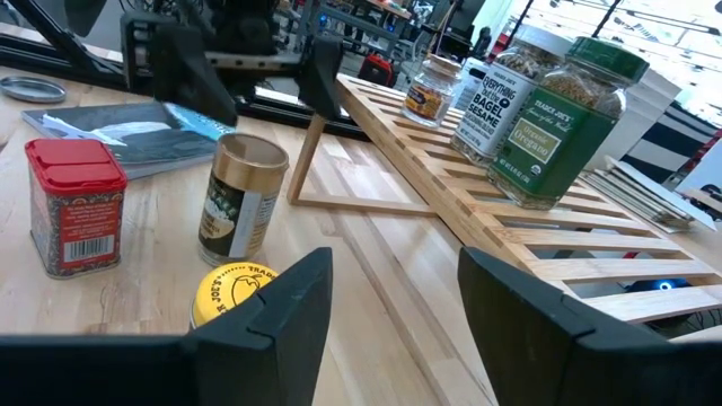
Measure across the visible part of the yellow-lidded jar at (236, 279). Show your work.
Real size ~ 4.0 cm
Endpoints: (193, 305), (263, 265)
Size in pixels = sqrt((263 - 193)**2 + (305 - 265)**2) = 81 px
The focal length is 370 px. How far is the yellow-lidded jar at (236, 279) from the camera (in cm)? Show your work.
Distance from the camera = focal length * real size / size in pixels = 370 * 4.0 / 81 = 18.3 cm
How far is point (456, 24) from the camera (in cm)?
390.2
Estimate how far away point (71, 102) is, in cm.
46.5
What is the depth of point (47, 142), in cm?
25.7
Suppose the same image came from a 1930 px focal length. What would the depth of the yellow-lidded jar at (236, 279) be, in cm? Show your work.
Distance from the camera = focal length * real size / size in pixels = 1930 * 4.0 / 81 = 95.3 cm
